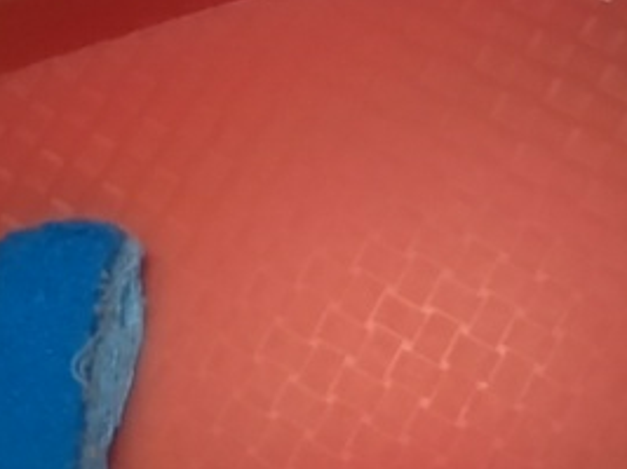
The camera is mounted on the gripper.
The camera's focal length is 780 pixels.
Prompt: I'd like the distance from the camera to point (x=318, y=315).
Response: 0.159 m

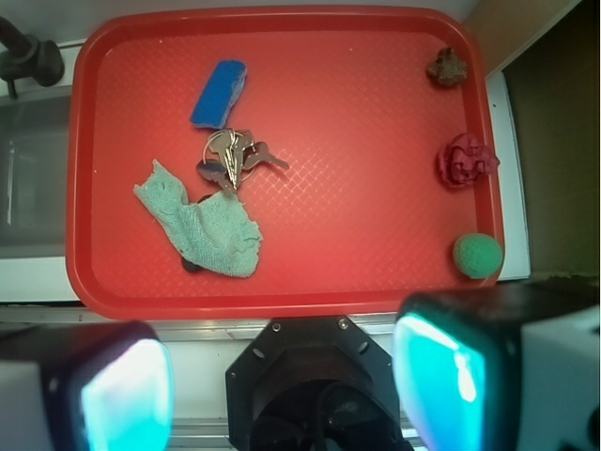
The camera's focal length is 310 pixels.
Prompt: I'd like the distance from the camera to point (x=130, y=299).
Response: 0.287 m

